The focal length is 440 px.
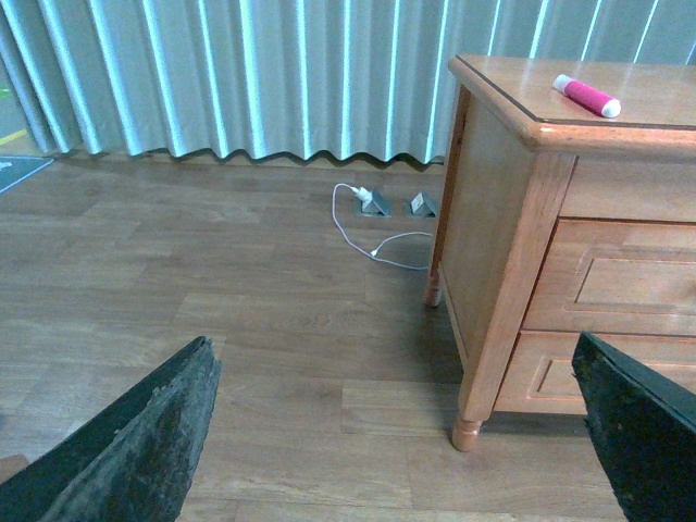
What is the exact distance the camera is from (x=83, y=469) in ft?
0.203

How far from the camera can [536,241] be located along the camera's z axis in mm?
444

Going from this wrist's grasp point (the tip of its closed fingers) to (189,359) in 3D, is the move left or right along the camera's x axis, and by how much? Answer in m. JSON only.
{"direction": "left", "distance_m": 0.042}

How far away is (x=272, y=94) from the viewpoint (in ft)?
5.147

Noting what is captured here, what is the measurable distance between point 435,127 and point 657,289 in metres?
1.262

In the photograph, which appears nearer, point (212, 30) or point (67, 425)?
point (67, 425)

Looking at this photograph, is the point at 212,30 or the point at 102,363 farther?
the point at 212,30

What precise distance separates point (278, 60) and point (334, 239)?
0.716 meters

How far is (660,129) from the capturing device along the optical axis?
14.61 inches

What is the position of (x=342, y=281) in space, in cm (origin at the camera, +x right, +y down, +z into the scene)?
(-1.4, 3.4, 107.5)

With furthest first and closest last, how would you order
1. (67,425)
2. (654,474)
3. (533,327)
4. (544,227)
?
(67,425) > (533,327) > (544,227) > (654,474)

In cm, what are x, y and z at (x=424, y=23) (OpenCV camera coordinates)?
(25.6, -81.2, 143.2)

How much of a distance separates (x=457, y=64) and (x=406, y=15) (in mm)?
907

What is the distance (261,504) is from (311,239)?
2.472 feet

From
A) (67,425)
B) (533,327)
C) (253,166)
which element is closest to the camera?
(533,327)

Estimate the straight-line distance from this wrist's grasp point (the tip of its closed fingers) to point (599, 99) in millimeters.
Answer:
403

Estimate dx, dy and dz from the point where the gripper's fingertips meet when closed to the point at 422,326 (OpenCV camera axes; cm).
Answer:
(15.2, 11.0, 83.7)

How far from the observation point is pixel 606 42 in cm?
140.3

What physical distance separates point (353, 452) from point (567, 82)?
1.912ft

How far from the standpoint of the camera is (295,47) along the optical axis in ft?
4.741

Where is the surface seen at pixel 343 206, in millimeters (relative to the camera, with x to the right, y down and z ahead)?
(-15, -202, 1434)

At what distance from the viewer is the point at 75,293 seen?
3.294ft

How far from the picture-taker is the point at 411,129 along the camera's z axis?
1.670m

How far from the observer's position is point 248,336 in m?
0.898

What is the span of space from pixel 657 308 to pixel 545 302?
128 mm

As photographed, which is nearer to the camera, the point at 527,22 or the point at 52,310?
the point at 52,310

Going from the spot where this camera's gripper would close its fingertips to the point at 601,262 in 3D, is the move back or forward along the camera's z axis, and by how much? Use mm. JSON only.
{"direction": "forward", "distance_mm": 358}
